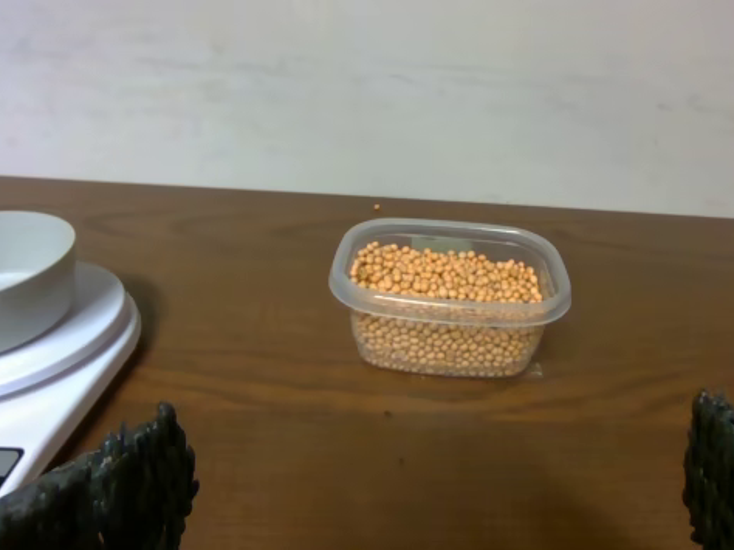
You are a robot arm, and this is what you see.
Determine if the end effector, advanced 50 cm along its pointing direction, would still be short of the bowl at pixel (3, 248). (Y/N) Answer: N
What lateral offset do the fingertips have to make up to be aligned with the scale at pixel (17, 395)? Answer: left: 23.3 cm
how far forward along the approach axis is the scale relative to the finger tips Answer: about 15.5 cm
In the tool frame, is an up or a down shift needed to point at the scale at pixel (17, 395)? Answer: down
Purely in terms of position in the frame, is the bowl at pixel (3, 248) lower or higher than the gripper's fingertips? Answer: higher
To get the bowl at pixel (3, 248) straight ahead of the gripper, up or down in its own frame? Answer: down
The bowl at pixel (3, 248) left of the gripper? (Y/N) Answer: Y
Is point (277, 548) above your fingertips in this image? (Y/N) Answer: N
